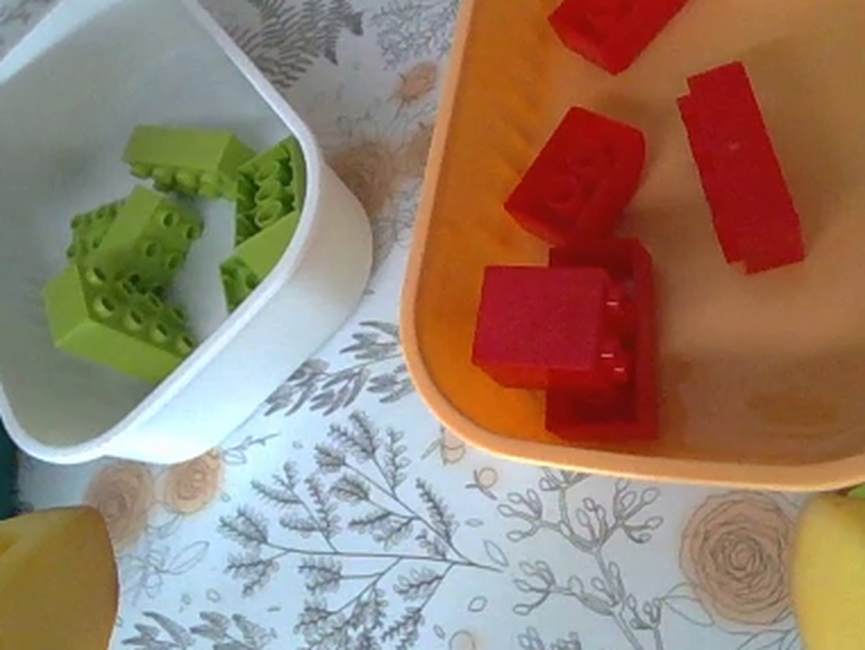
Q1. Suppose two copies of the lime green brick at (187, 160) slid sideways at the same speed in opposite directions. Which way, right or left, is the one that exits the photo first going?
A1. left

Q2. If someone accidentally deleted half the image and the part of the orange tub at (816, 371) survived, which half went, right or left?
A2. left

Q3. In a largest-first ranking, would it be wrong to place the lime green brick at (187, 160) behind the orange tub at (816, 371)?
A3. no

